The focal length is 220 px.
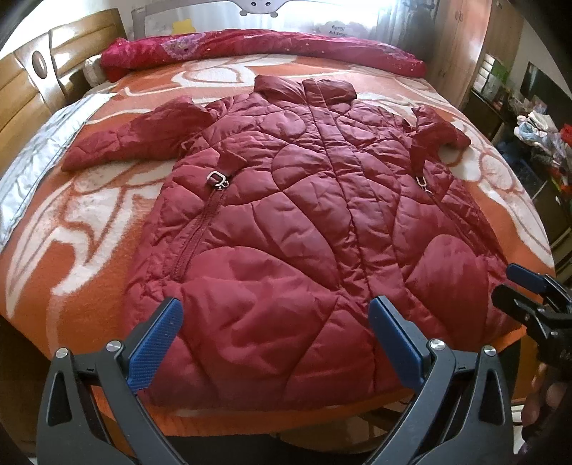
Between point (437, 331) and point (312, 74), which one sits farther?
point (312, 74)

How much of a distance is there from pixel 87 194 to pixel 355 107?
0.60 meters

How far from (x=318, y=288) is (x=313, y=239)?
5.2 cm

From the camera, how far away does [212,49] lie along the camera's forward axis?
726mm

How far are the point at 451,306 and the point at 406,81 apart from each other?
1.13m

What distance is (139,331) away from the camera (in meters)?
0.07

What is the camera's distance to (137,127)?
0.35 m

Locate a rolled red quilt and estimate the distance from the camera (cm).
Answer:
(250, 50), 76.1 cm

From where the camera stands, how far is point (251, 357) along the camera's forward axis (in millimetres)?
150

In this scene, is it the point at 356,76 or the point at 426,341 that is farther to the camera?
the point at 356,76

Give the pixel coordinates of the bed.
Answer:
[72, 250]

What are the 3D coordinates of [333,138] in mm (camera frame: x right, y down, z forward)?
(97, -160, 336)

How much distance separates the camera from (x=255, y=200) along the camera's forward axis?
24.7 centimetres

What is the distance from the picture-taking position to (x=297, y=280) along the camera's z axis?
195 millimetres

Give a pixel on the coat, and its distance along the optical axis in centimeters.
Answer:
(304,222), 23.1 centimeters

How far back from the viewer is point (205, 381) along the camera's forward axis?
0.14 m

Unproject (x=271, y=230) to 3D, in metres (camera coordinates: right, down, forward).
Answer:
(-0.003, -0.004, 0.223)

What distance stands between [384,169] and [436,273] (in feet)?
0.59

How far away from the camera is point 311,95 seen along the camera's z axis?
0.43 meters

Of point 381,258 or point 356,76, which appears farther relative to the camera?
point 356,76
